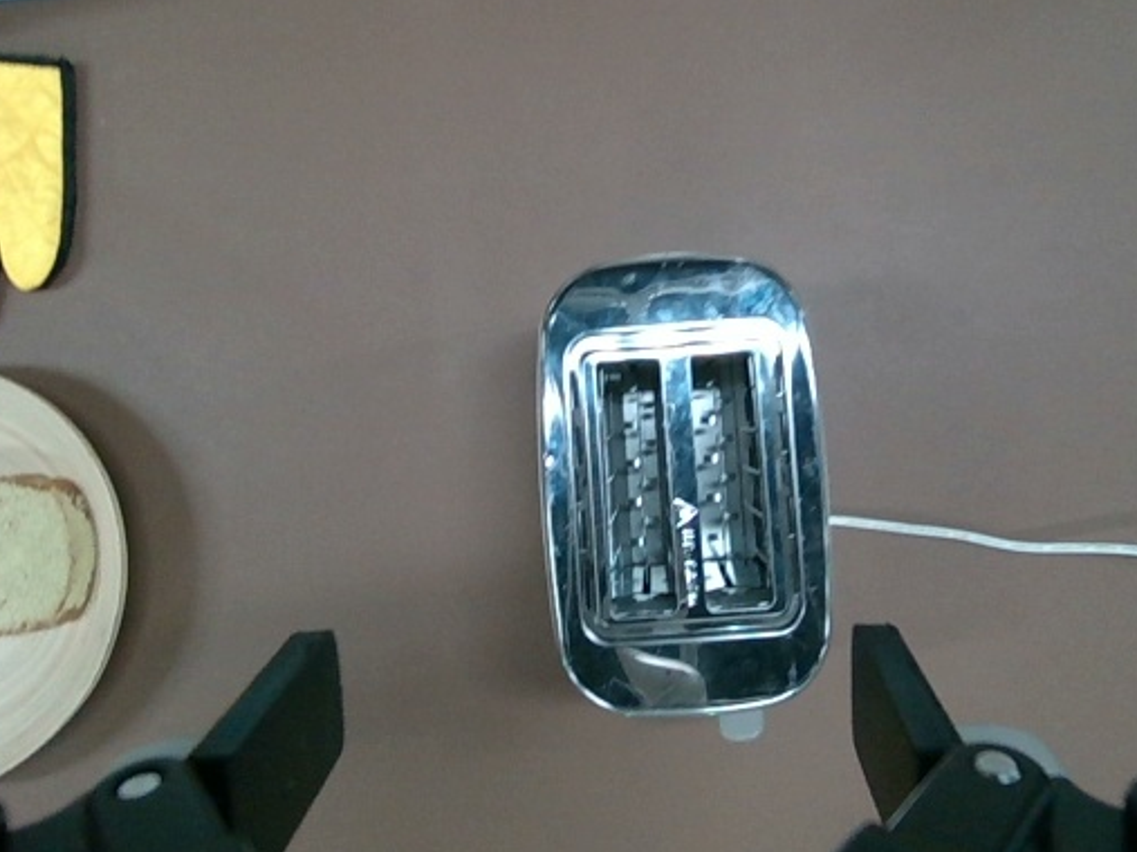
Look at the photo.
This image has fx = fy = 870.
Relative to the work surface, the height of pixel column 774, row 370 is 17.9 cm.
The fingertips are 48.7 cm off the work surface.
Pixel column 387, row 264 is 0.0 cm above the work surface.
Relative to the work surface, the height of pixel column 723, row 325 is 18.6 cm.
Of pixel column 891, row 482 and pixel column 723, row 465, pixel column 891, row 482 is lower.
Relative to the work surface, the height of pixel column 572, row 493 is 18.4 cm.
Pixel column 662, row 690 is 18.5 cm above the work surface.
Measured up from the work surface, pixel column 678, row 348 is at 18.5 cm.
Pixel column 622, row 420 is 5.2 cm above the work surface.
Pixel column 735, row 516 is 8.8 cm above the work surface.
